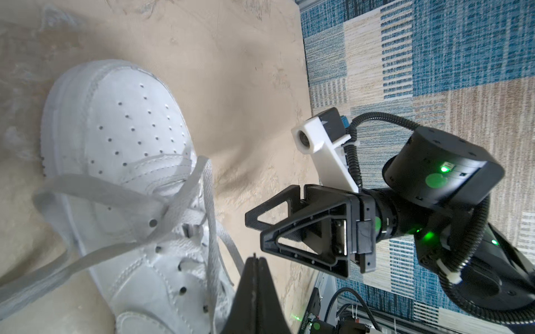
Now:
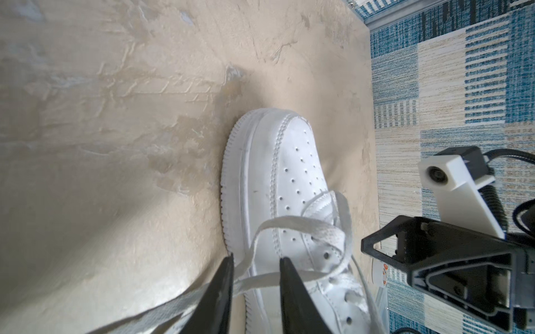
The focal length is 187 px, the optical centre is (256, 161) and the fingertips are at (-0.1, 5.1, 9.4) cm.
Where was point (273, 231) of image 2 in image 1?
[85, 202]
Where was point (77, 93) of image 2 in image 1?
out of view
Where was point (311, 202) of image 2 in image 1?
[136, 164]
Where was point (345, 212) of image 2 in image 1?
[195, 175]
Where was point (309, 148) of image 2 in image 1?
[148, 104]
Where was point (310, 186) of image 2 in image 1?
[140, 146]
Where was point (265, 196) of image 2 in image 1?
[74, 162]
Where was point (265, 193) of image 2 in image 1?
[73, 157]
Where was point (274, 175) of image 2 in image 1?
[83, 135]
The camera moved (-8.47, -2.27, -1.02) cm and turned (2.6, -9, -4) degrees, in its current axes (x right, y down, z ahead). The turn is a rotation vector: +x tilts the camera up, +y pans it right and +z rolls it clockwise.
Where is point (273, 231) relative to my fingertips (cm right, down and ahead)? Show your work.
Same point in image 1: (85, 202)
Lens distortion: small
With the camera's turn undone = (85, 202) rotated by (-2.6, 9, 4) degrees = (129, 196)
Disparity in x = 129 - 273 = -144 px
Pixels from centre = 129 - 256 = -127 px
Depth = (focal length * move right - pixels from centre * move ahead) / disparity = (187 * (-8.47) - (-127) * (-1.02)) / (-144) = (-1583.89 - 129.54) / (-144) = -1713.43 / (-144) = 11.9 cm
Right of the camera ≈ 1.1 cm
Down from the camera ≈ 4.2 cm
From the fingertips = (right, down, depth) - fingertips = (1.1, 4.2, 11.9) - (-0.1, 5.1, 9.4) = (1.2, -0.9, 2.5) cm
Between the fingers? no
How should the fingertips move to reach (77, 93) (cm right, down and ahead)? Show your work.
Same point in image 1: out of view, so can't triangulate
Depth ≈ 8.9 cm
Right of the camera ≈ -8.6 cm
Down from the camera ≈ -3.0 cm
From the fingertips = (right, down, depth) - fingertips = (-8.6, -3.0, 8.9) - (-0.1, 5.1, 9.4) = (-8.5, -8.1, -0.5) cm
Between the fingers? no
